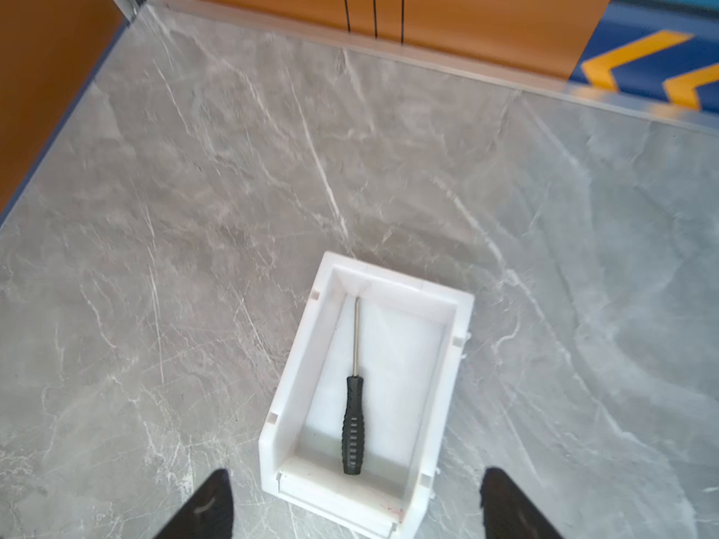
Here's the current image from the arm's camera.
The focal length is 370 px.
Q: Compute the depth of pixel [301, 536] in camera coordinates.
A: 31.0 cm.
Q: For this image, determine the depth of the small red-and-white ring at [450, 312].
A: Not in this picture.
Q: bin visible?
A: Yes.
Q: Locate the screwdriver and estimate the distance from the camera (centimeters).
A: [352, 430], 31.4 cm
